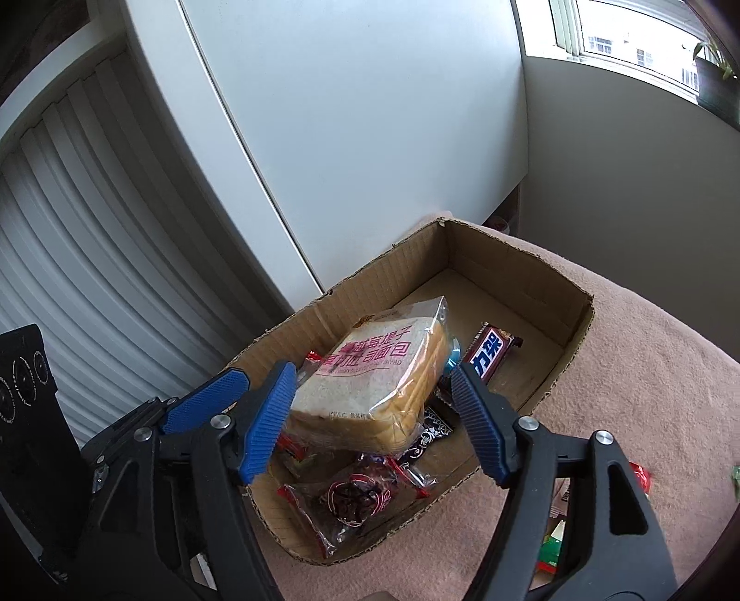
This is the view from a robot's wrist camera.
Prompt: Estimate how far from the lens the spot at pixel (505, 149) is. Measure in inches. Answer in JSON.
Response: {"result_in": 19.2}

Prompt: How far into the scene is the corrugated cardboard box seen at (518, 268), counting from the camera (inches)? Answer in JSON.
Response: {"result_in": 8.5}

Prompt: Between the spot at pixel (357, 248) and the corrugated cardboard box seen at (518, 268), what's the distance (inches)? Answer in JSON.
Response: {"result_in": 7.2}

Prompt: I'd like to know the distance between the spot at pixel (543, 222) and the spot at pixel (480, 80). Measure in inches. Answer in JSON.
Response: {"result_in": 18.4}

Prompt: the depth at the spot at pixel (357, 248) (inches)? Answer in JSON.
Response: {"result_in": 13.0}

